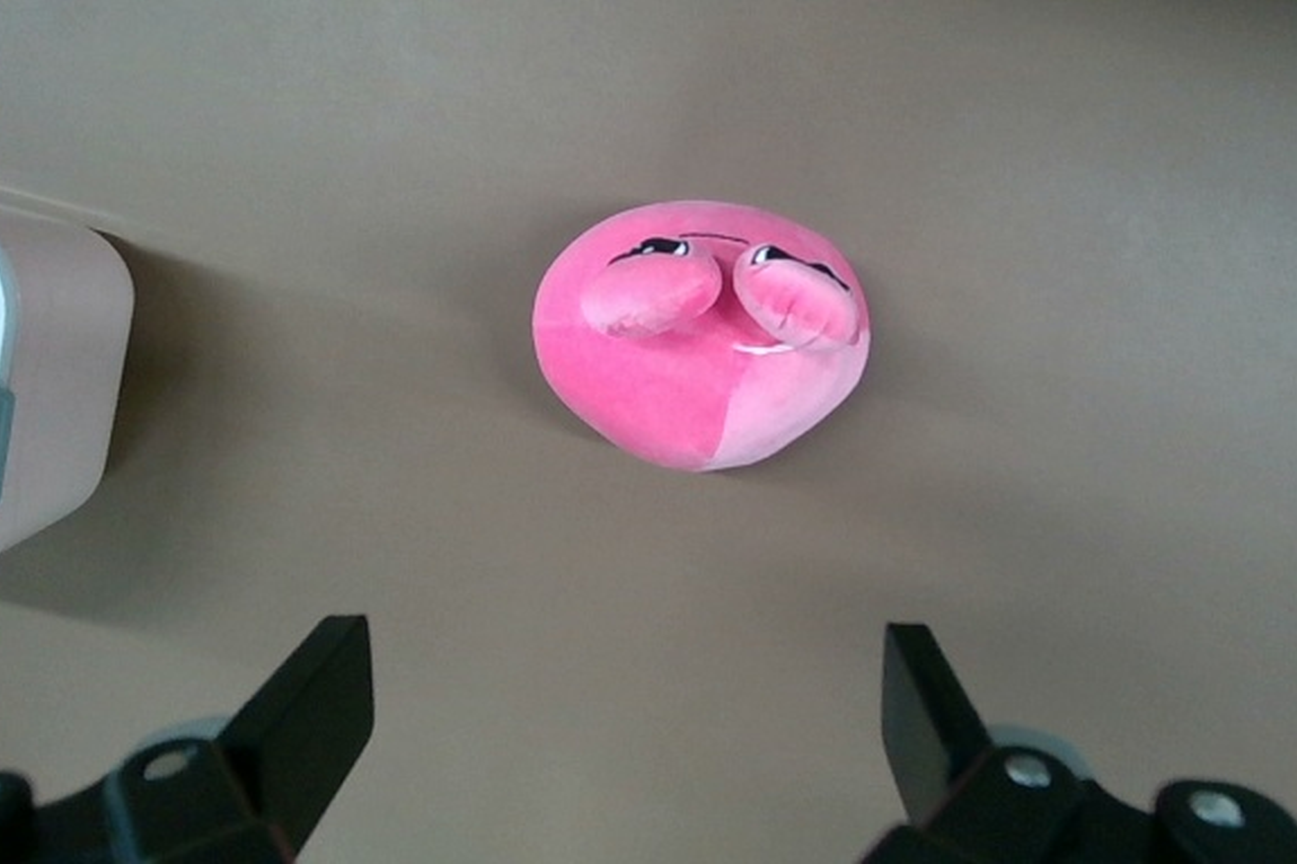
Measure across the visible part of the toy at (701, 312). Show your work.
Actual size ≈ 15.2 cm
Edge pixels: (701, 201), (701, 470)
Size in pixels = 470 − 201 = 269 px
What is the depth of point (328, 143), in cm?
54.7
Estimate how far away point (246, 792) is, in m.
0.111
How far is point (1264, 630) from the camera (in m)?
0.572
